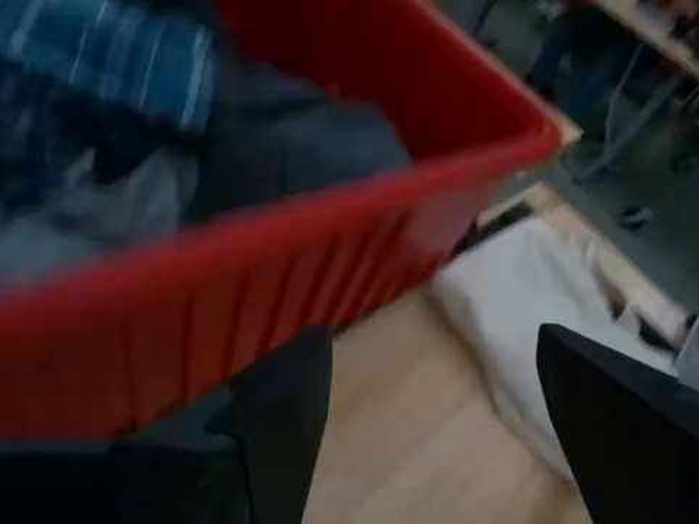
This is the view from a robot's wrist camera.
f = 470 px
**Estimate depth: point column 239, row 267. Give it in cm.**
21.7 cm

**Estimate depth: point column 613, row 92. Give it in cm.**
250.4 cm

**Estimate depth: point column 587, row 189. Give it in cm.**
242.9 cm

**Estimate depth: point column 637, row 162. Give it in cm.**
281.0 cm

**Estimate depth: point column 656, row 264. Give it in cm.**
218.8 cm

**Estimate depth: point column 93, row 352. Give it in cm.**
22.4 cm

